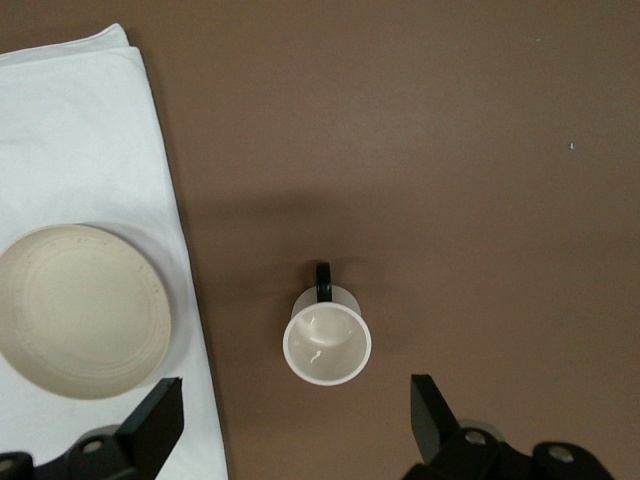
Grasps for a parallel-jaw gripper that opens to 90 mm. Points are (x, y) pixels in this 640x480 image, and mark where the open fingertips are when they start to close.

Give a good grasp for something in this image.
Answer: [[339, 332], [377, 331]]

